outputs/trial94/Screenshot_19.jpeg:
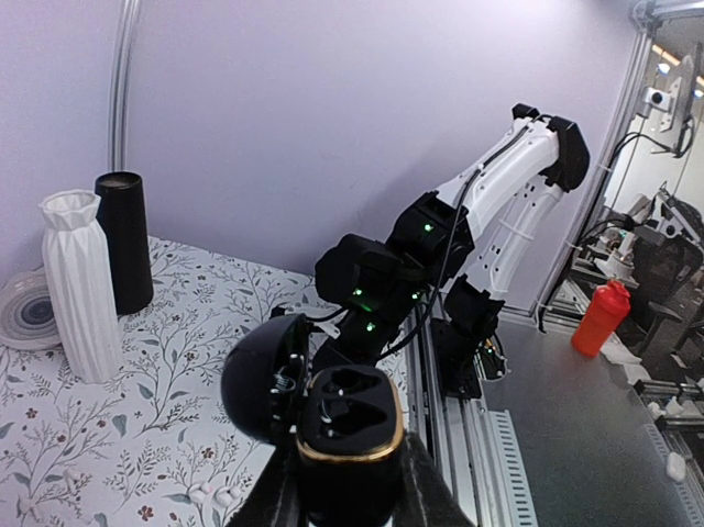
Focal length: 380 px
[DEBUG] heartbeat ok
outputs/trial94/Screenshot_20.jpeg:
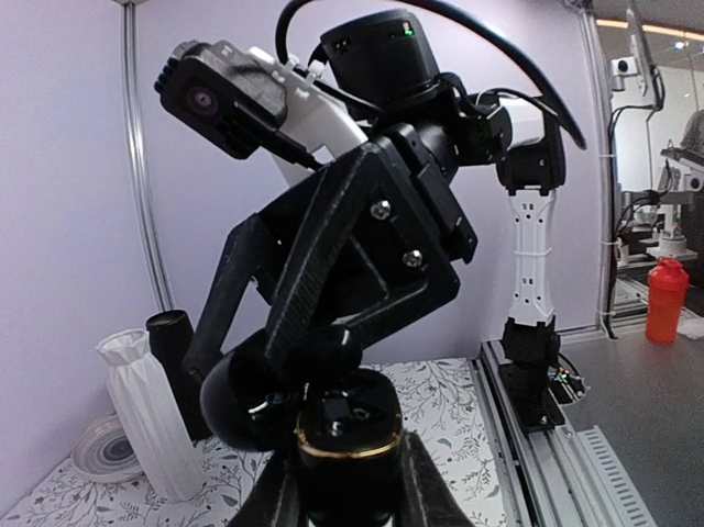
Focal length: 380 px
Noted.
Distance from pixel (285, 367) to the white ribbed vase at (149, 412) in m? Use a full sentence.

A straight line from the white ribbed vase at (149, 412) to pixel (285, 367) would be 0.393 m long.

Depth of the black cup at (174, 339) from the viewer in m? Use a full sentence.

The distance from the camera to the black cup at (174, 339) is 0.522 m.

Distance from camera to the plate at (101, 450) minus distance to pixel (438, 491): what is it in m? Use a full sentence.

The difference in camera distance, the plate at (101, 450) minus pixel (438, 491), is 0.428 m.

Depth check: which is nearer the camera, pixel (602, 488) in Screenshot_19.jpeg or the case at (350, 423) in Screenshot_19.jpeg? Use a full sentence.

Checking pixel (602, 488) in Screenshot_19.jpeg against the case at (350, 423) in Screenshot_19.jpeg, the one with less depth is the case at (350, 423) in Screenshot_19.jpeg.

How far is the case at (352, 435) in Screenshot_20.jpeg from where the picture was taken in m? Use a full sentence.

From the look of it, the case at (352, 435) in Screenshot_20.jpeg is 0.068 m from the camera.

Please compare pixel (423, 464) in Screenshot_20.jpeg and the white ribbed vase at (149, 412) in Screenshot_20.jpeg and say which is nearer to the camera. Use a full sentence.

Out of pixel (423, 464) in Screenshot_20.jpeg and the white ribbed vase at (149, 412) in Screenshot_20.jpeg, closest to the camera is pixel (423, 464) in Screenshot_20.jpeg.

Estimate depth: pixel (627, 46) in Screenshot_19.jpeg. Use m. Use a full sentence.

The camera is separated from pixel (627, 46) in Screenshot_19.jpeg by 0.523 m.

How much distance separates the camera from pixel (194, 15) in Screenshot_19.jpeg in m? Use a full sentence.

Along the camera's viewing axis, pixel (194, 15) in Screenshot_19.jpeg is 0.588 m out.

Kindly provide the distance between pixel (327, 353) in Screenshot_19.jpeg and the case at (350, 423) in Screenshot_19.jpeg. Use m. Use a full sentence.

The distance separating pixel (327, 353) in Screenshot_19.jpeg and the case at (350, 423) in Screenshot_19.jpeg is roughly 0.348 m.

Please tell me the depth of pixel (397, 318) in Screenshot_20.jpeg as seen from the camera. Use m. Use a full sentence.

The camera's distance to pixel (397, 318) in Screenshot_20.jpeg comes out to 0.124 m.

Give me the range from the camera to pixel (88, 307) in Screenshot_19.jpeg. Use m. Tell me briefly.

The depth of pixel (88, 307) in Screenshot_19.jpeg is 0.347 m.

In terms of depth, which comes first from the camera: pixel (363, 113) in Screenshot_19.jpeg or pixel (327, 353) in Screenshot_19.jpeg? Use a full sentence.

Looking at pixel (363, 113) in Screenshot_19.jpeg and pixel (327, 353) in Screenshot_19.jpeg, what sits nearer the lens is pixel (327, 353) in Screenshot_19.jpeg.

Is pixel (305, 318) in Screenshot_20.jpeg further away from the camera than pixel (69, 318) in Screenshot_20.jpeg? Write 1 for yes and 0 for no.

0

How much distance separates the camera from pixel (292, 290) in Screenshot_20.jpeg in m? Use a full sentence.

The distance from the camera to pixel (292, 290) in Screenshot_20.jpeg is 0.102 m.

